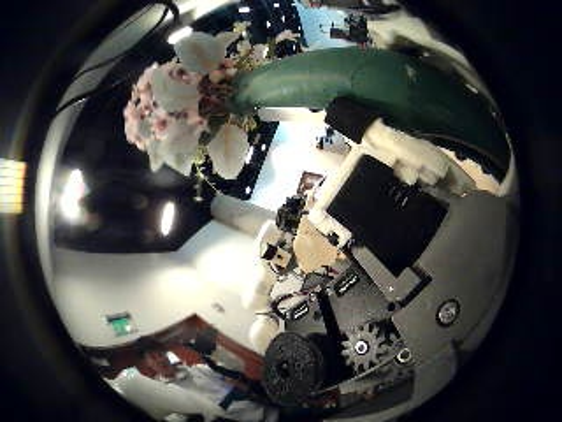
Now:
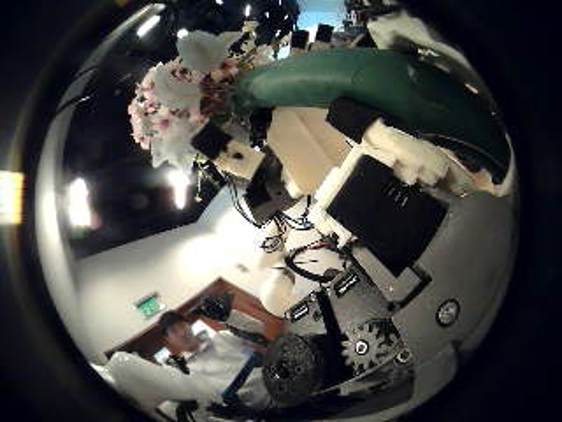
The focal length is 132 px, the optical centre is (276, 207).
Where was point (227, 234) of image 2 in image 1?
[206, 271]
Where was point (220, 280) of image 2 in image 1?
[195, 316]
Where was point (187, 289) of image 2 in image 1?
[160, 318]
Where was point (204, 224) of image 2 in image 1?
[185, 255]
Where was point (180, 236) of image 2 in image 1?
[160, 262]
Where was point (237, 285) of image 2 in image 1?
[213, 325]
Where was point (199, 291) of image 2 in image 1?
[172, 323]
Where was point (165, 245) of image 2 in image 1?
[144, 268]
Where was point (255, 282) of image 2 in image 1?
[231, 324]
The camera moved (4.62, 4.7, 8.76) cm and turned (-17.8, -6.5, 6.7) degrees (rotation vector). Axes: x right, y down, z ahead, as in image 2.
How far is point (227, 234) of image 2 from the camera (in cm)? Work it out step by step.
Same point in image 1: (206, 271)
Lens distortion: too large to triangulate
Depth ~ 241.3 cm
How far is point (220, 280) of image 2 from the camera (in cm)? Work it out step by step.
Same point in image 1: (195, 316)
Lens distortion: too large to triangulate
Depth ~ 159.3 cm
